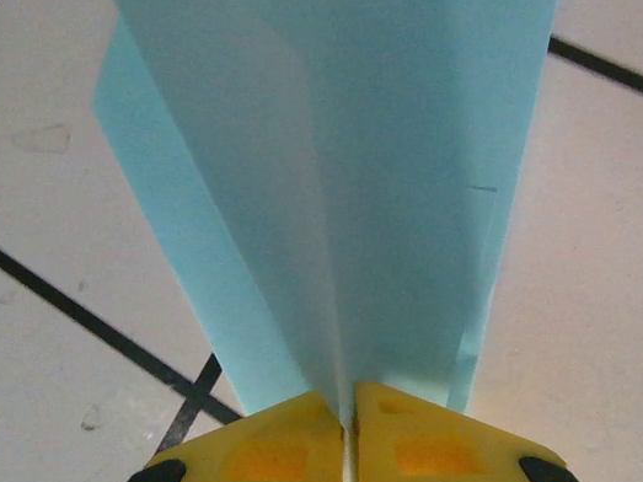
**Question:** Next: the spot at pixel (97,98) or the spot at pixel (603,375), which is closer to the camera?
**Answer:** spot at pixel (603,375)

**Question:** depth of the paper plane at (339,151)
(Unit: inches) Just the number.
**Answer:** 4.0

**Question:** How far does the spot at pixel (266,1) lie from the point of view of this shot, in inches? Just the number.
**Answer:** 4.2

